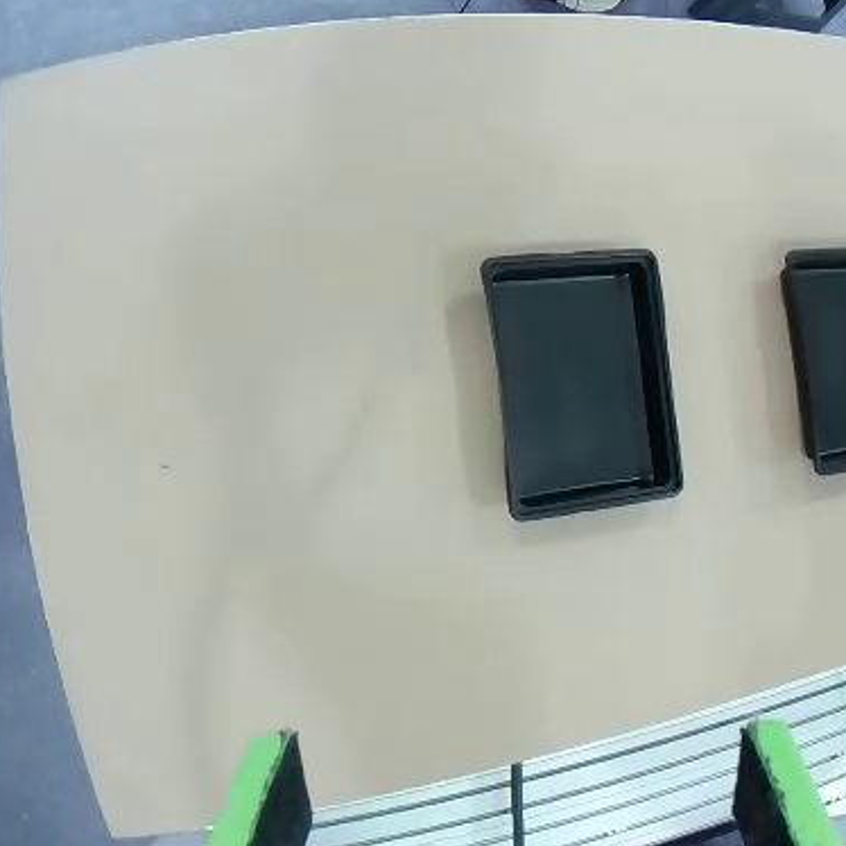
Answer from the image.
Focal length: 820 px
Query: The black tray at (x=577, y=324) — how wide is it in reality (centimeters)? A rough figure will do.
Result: 13 centimetres.
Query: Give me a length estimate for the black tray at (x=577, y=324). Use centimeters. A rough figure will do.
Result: 19 centimetres.
